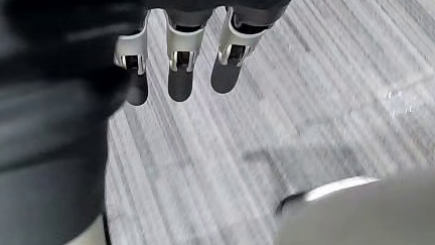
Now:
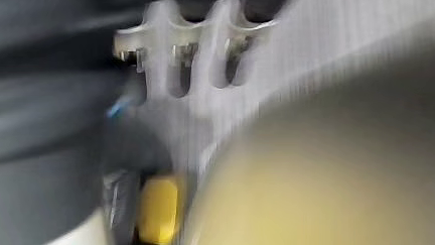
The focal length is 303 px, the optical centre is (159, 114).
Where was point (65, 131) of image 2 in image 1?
on the gripper
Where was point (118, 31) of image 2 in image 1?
on the gripper
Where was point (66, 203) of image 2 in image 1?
on the gripper
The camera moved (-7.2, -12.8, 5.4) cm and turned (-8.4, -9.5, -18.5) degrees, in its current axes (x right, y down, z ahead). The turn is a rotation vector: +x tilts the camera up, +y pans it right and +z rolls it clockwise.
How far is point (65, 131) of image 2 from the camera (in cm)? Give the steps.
Match in image 1: it moves with the camera, so can't triangulate
Depth ≈ 6.5 cm
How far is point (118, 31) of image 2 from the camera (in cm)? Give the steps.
Match in image 1: it moves with the camera, so can't triangulate
Depth ≈ 6.2 cm
